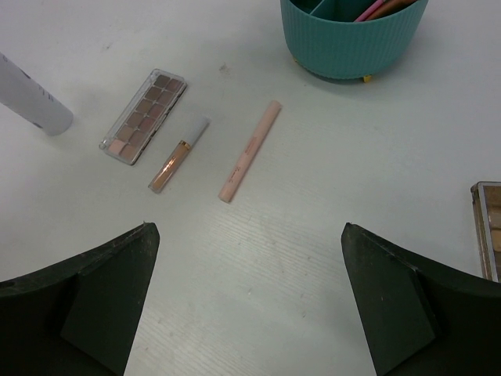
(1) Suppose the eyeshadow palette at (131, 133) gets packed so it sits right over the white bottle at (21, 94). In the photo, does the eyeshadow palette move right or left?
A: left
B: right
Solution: A
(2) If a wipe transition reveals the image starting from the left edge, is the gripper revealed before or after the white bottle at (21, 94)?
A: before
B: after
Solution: B
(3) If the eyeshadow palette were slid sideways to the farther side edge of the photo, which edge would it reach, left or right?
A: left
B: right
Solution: B
